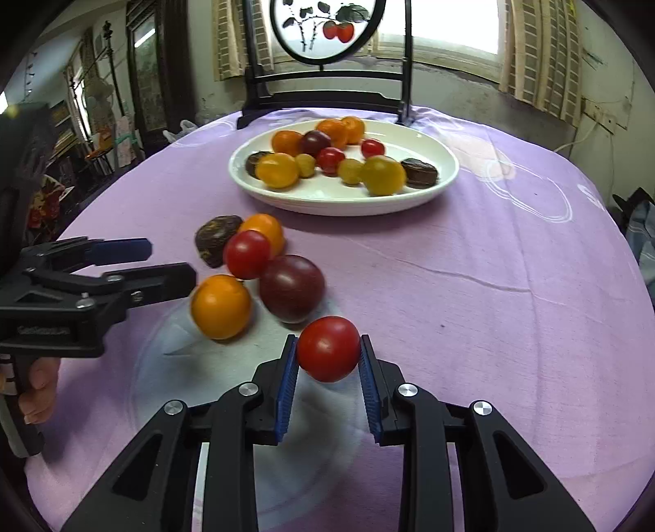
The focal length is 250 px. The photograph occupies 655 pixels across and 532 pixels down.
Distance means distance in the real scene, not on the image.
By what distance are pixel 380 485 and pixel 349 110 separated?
1.929ft

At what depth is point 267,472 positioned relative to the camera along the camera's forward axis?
0.10 m

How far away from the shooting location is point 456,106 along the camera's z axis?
0.75 meters

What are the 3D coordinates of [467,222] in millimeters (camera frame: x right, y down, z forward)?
(131, -53, 209)

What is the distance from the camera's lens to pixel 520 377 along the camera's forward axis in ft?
0.38

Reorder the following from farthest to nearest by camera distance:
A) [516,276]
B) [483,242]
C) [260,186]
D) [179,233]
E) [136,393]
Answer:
1. [260,186]
2. [179,233]
3. [483,242]
4. [516,276]
5. [136,393]

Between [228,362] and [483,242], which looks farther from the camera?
[483,242]

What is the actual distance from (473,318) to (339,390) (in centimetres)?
9.9

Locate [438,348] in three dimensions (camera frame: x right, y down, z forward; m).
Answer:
(0.065, 0.041, 0.137)

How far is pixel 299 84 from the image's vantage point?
0.93 meters

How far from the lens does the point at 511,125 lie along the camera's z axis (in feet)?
2.21

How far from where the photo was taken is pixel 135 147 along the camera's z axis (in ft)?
4.00

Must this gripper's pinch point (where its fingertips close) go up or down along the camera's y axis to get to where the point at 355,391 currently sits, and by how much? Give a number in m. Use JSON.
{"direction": "down", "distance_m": 0.023}

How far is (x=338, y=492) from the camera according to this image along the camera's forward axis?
8.9 cm

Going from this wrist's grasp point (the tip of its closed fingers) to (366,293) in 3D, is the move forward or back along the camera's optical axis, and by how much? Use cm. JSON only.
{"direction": "forward", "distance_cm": 3.6}

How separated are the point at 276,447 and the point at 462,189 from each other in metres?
0.30

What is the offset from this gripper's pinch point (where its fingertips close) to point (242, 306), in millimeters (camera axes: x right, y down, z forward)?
(-50, -21, 8)

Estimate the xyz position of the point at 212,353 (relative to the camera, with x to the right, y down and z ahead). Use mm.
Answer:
(-73, 47, 141)

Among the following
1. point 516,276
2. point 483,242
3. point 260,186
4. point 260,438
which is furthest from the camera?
point 260,186

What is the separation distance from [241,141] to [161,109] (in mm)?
1368

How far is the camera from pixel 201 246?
0.590 ft

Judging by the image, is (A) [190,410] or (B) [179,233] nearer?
(A) [190,410]

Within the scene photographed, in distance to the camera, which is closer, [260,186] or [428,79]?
[260,186]

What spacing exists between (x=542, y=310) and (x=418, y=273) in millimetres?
109

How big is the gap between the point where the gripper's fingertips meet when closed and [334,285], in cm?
5.2

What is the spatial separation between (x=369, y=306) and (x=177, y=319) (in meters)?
0.14

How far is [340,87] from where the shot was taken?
89.1cm
